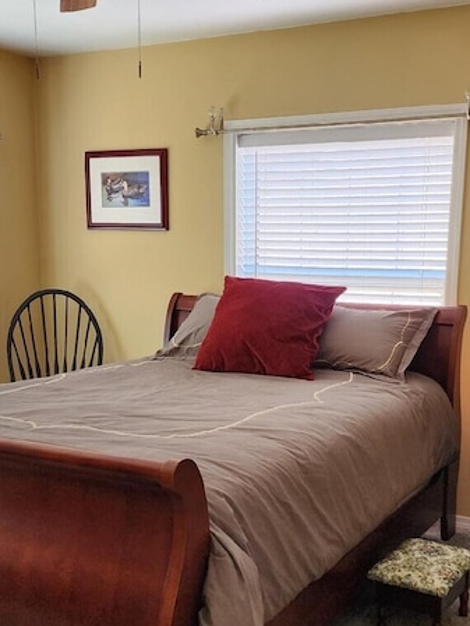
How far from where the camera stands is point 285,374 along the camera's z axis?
10.3 feet

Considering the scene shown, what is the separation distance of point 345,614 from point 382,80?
8.08 ft

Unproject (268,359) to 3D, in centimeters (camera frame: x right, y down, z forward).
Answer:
(15, 21, 317)

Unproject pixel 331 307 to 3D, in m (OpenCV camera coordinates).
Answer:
(0.45, -0.02, 3.38)

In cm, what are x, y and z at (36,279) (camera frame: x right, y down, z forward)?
(-125, -20, 473)

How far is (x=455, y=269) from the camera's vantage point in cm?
343

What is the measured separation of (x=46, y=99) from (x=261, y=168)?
153cm

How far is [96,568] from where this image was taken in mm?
1579

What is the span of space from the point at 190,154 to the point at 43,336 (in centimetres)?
153

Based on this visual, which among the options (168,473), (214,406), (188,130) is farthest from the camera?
(188,130)

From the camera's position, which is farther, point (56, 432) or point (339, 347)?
point (339, 347)

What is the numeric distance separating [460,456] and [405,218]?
3.94 feet

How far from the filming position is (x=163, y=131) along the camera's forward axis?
4234 mm

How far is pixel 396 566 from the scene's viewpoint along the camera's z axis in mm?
2340

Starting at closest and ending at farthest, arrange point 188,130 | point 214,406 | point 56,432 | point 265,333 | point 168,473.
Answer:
point 168,473
point 56,432
point 214,406
point 265,333
point 188,130

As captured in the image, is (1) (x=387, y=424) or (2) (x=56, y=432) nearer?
(2) (x=56, y=432)

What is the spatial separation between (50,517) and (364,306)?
218cm

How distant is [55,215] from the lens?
4.67 meters

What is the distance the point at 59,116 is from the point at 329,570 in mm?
3433

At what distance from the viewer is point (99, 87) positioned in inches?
174

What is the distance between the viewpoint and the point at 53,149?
4634mm

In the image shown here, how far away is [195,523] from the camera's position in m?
1.49
